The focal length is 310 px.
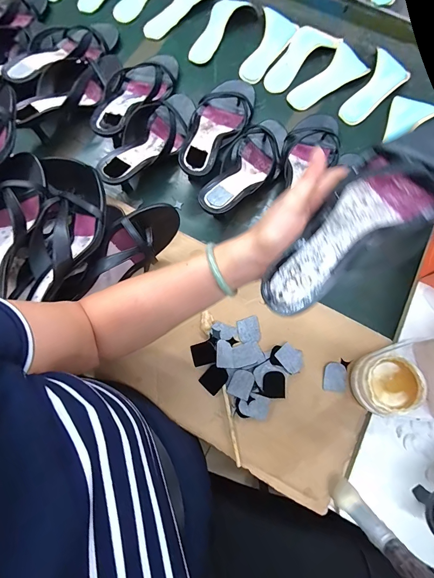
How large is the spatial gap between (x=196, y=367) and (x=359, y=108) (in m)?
0.57

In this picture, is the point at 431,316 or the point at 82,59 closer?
the point at 431,316

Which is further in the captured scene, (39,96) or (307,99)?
(307,99)

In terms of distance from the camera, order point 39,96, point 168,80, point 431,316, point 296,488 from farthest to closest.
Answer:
point 168,80
point 39,96
point 431,316
point 296,488

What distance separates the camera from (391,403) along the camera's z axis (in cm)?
39.3

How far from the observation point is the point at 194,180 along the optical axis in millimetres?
557

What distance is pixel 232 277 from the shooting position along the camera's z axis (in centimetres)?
31.0

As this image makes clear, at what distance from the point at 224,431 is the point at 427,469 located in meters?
0.27

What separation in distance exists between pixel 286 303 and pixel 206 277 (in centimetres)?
8.2

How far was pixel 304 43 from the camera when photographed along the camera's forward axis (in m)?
0.64

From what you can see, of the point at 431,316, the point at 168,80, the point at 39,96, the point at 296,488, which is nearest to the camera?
the point at 296,488

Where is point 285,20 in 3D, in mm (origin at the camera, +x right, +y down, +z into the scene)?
(140, -553, 640)

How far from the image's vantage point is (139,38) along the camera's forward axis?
63.5 cm

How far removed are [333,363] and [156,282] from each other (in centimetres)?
27.9

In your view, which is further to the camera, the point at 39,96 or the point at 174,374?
the point at 39,96

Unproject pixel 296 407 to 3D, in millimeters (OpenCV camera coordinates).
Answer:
(109, 162, 427)

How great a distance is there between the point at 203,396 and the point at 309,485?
0.18m

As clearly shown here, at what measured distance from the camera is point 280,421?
0.42 metres

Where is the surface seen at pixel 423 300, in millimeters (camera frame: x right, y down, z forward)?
(312, 17, 470)

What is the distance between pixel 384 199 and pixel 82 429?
330mm

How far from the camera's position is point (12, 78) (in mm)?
517

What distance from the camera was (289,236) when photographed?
0.918 feet

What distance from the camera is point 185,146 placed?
1.626 ft
